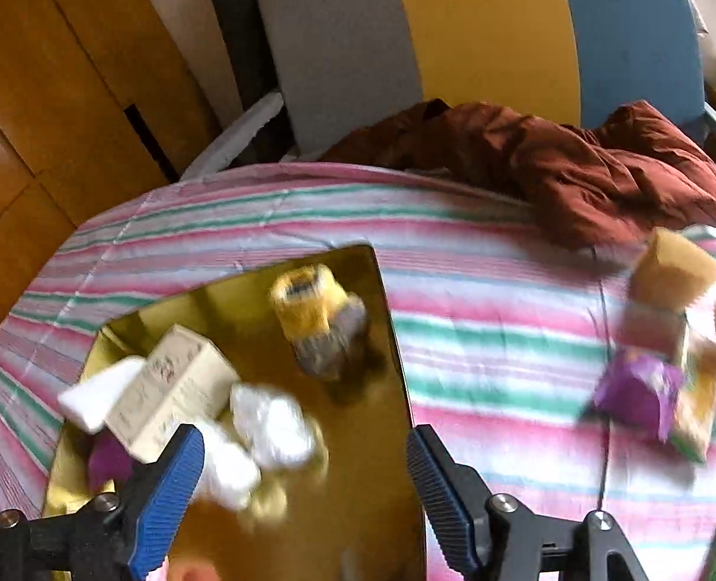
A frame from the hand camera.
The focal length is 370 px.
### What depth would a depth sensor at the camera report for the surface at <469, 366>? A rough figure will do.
231 mm

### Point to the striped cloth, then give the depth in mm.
<491, 332>, 244 mm

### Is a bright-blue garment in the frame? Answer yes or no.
no

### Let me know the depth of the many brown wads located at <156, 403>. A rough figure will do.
not in this picture

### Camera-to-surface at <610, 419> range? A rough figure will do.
182 mm

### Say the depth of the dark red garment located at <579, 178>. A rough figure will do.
265 mm

